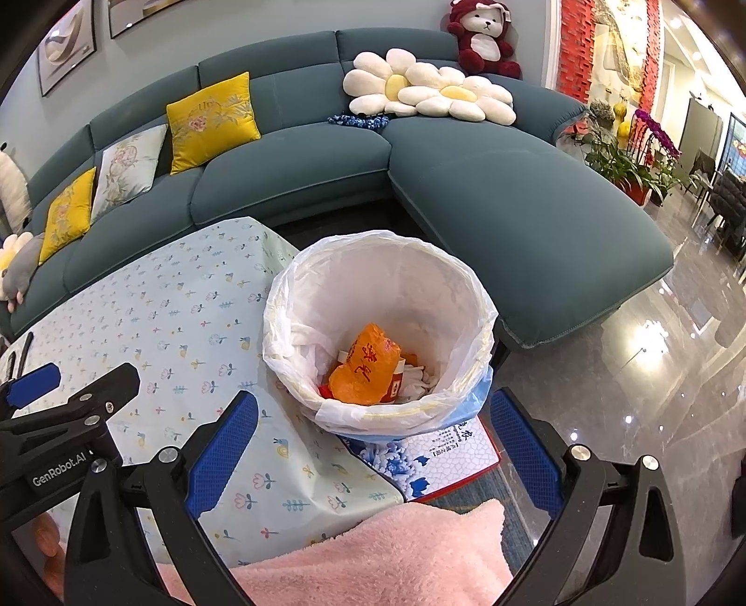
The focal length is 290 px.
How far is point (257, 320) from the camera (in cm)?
34.4
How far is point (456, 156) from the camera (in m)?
0.70
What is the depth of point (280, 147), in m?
0.86
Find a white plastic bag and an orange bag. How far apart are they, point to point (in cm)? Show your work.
White plastic bag: pixel (428, 301), depth ≈ 42.7 cm
Orange bag: pixel (361, 379), depth ≈ 43.1 cm
Gap in the image plane ≈ 15.4 cm
Depth gap = 43.1 - 42.7 = 0.4 cm
Distance = sqrt(gap in the image plane^2 + depth gap^2) = sqrt(15.4^2 + 0.4^2) = 15.4 cm
